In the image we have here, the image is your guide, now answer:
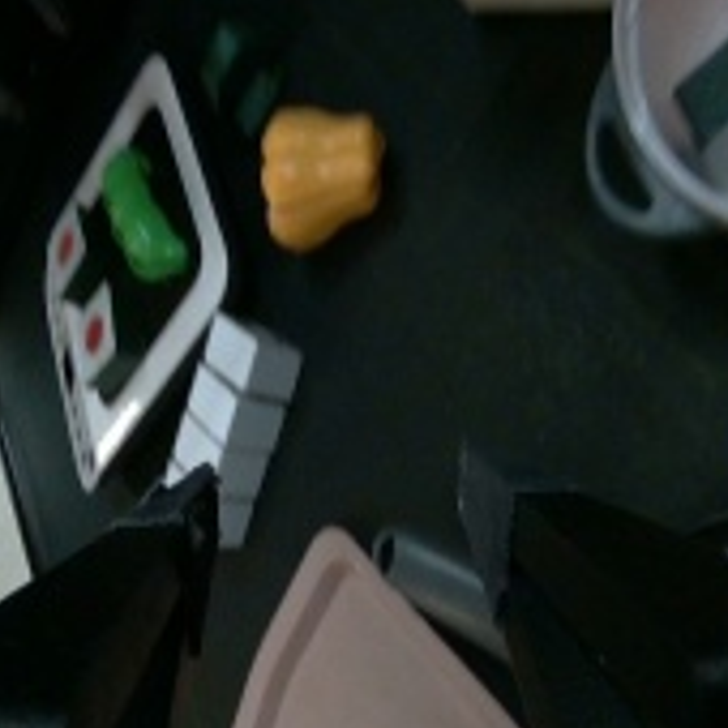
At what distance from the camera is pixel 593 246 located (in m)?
0.290

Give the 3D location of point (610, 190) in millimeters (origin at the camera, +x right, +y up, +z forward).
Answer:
(87, 46, 251)

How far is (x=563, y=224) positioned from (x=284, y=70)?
202 millimetres

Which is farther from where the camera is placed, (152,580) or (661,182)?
(661,182)

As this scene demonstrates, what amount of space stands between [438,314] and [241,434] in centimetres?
11.8

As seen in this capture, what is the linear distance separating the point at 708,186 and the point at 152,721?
228 mm

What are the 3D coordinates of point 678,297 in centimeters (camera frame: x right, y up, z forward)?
(11.9, 1.9, 26.8)

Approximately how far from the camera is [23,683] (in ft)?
0.231

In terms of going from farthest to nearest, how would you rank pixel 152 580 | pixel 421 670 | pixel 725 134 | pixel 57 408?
1. pixel 57 408
2. pixel 421 670
3. pixel 725 134
4. pixel 152 580

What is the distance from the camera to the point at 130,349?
0.408m

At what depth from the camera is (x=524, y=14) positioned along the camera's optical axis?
324 mm

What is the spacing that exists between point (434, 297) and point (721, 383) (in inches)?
5.01

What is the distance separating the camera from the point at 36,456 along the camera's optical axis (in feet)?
1.847

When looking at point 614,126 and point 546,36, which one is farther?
point 546,36

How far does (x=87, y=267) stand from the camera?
1.430 ft

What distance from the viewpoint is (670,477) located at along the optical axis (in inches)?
10.26

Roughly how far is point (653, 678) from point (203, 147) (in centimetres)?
38.9

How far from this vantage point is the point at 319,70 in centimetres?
40.2

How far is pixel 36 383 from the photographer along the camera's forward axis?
0.578m

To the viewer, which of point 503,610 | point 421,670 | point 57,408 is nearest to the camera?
point 503,610

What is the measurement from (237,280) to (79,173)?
0.266 meters

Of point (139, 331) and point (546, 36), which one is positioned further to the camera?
point (139, 331)

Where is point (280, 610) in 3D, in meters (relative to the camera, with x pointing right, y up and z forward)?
(-0.045, -0.099, 0.353)
